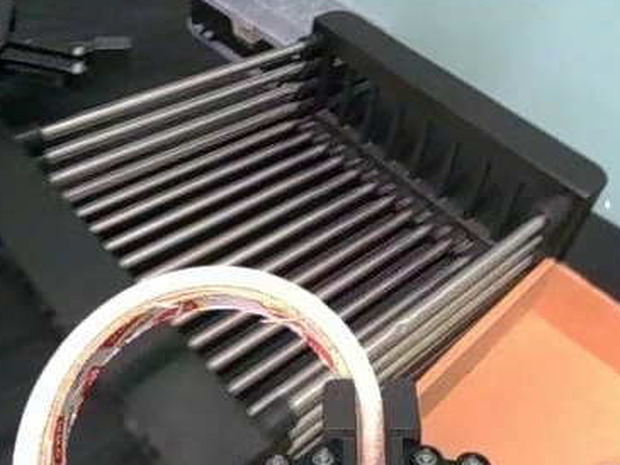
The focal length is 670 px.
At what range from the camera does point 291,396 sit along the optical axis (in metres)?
0.248

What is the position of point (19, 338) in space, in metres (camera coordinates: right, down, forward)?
(-0.145, 0.053, 0.344)

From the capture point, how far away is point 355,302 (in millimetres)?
364

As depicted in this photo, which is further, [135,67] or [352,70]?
[135,67]

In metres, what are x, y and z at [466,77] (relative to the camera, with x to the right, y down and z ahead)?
(0.119, -0.118, 0.497)

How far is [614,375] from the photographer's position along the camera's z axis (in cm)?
36.3

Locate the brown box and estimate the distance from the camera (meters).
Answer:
[546, 406], 0.344 meters

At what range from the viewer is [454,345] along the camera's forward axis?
33.6 centimetres

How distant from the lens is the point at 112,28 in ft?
1.887

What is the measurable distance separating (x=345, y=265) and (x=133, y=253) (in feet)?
0.394

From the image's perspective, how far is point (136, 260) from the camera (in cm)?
36.9

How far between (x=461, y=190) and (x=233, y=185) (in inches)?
5.57

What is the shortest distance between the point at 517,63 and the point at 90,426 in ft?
1.156

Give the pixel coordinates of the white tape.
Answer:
(41, 453)

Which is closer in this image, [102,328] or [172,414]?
[102,328]

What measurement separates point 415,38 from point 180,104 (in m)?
0.215

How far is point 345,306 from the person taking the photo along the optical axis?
364 mm

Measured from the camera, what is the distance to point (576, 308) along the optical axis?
0.368 meters

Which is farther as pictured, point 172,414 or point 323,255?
point 323,255
